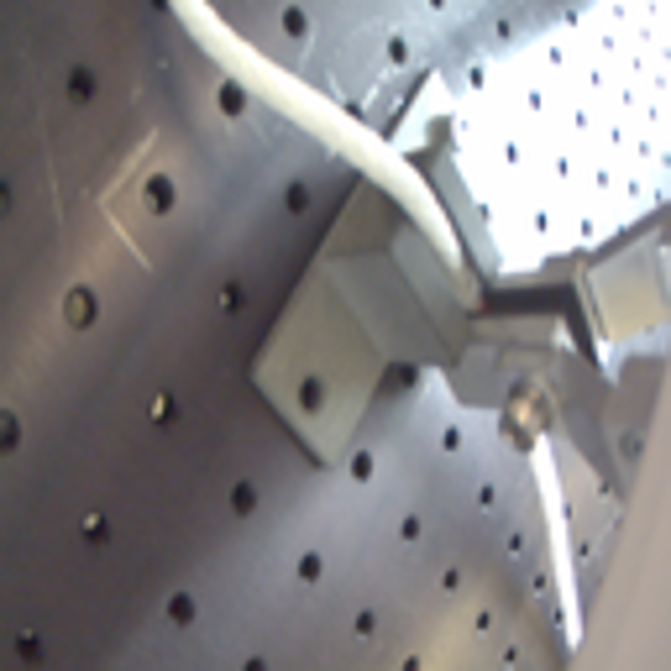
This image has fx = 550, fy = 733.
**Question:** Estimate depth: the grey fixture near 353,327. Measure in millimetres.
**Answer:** The grey fixture near 353,327 sits about 140 mm away.

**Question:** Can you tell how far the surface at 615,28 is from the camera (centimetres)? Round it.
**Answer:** Roughly 24 cm.

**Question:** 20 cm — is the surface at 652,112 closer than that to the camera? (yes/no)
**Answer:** no

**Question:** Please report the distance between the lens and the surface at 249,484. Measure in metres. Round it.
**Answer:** The surface at 249,484 sits about 0.13 m away.

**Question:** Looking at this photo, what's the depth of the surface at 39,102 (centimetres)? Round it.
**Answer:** Close to 10 cm.

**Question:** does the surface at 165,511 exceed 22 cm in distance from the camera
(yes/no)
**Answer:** no

